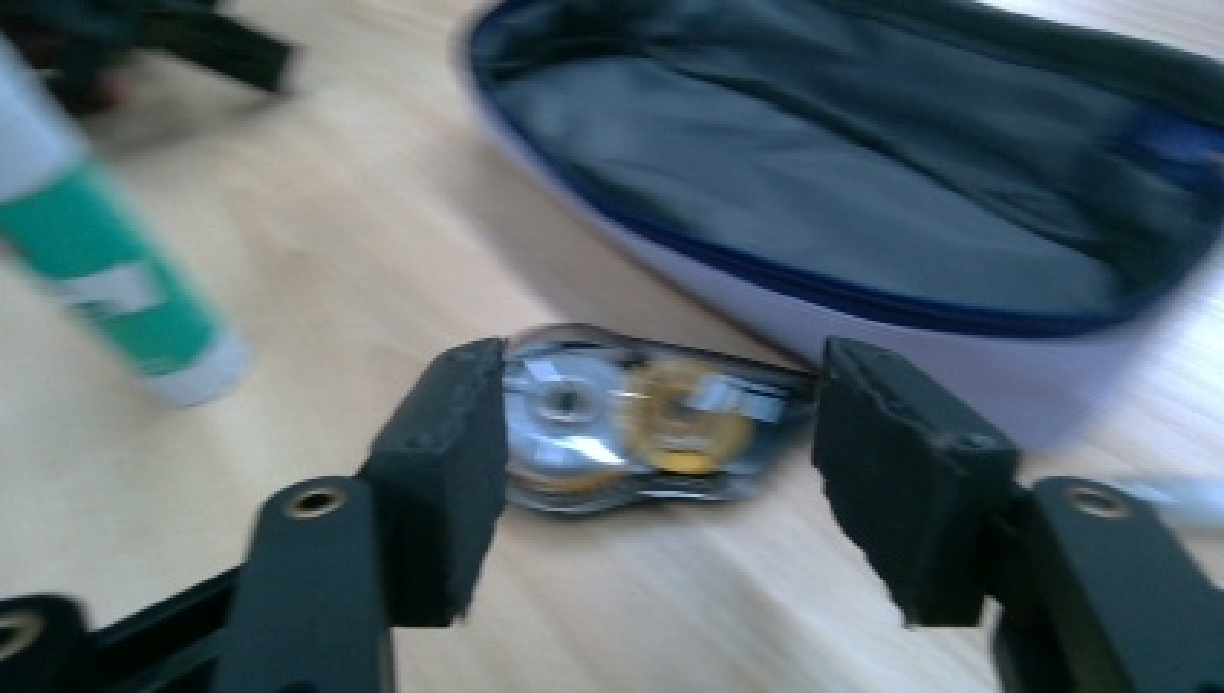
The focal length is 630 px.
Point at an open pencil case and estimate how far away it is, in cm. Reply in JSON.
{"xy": [867, 174], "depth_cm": 20.6}
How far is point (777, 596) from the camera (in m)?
0.135
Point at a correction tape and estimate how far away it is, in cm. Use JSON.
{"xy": [650, 420], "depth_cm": 14.9}
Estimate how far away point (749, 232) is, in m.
0.192
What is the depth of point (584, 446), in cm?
14.5
